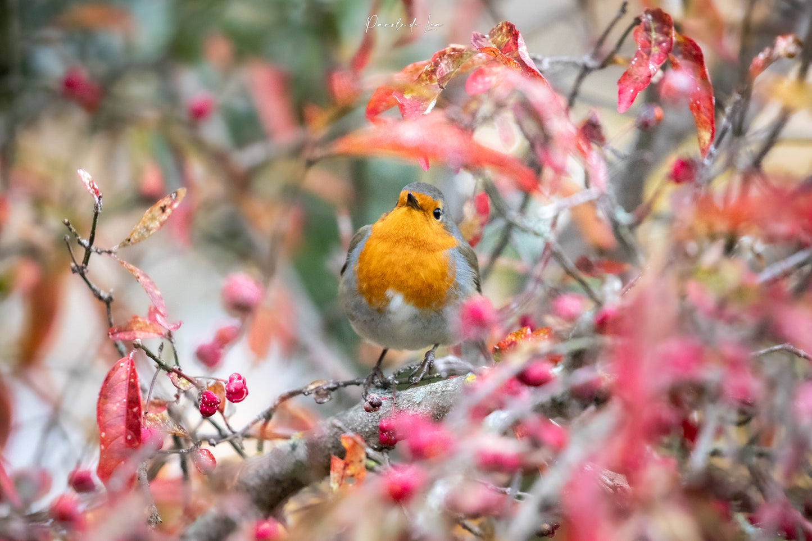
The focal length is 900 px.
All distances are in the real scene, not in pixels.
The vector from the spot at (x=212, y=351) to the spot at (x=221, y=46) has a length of 333 mm.
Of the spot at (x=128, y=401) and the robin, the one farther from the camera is the robin.
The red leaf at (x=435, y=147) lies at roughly 346 mm from the camera.
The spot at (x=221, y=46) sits 684 mm from the camera.
